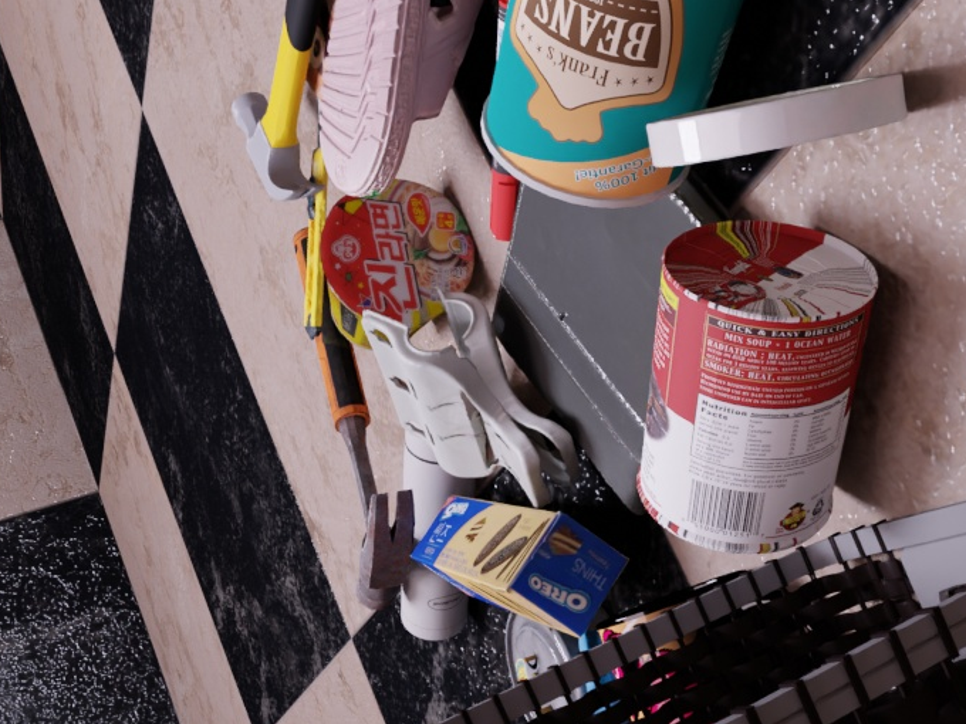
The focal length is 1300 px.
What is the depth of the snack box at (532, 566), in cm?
81.6
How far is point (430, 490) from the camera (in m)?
0.936
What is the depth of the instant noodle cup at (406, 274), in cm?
88.8
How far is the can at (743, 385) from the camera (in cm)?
55.6
